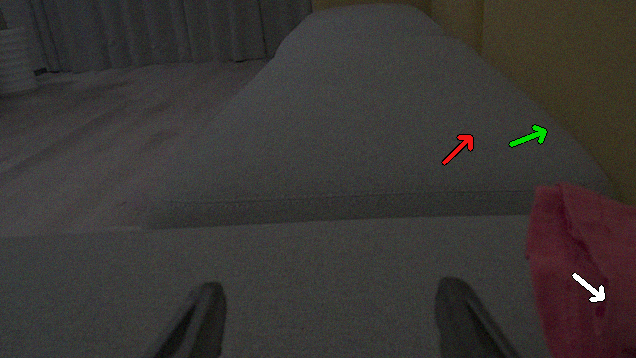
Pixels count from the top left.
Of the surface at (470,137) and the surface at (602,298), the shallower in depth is the surface at (602,298).
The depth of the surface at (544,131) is 67 cm.
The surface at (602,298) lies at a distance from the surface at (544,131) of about 55 cm.
